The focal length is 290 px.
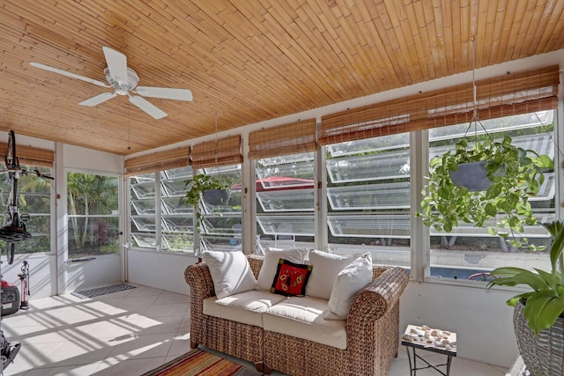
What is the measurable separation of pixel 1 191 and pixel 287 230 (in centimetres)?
421

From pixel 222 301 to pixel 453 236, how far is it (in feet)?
7.38

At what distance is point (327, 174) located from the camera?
11.2 ft

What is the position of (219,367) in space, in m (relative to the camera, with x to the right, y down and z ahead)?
(-0.53, 1.54, 2.50)

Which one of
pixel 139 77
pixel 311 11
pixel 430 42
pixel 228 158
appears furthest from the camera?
pixel 228 158

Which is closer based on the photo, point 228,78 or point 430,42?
point 430,42

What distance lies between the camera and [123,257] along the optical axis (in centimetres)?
565

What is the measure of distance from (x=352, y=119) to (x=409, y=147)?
0.65 meters

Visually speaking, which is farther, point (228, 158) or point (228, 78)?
point (228, 158)

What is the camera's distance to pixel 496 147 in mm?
1854

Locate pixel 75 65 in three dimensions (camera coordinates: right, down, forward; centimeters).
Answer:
(-174, -103, 244)

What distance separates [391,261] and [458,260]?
1.96 feet

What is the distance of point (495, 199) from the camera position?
2.05 m

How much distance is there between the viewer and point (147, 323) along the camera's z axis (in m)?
3.47

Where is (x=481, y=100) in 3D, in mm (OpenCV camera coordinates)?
(1724, -754, 2512)

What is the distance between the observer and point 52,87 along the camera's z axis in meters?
2.87

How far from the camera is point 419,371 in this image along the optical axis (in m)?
2.39

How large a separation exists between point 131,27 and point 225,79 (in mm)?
913

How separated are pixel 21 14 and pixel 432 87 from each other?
10.6 feet

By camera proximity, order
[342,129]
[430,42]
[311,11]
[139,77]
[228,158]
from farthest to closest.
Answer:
[228,158] > [342,129] > [139,77] > [430,42] > [311,11]

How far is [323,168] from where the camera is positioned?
135 inches

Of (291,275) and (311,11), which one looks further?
(291,275)

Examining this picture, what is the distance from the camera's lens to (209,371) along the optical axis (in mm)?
2441
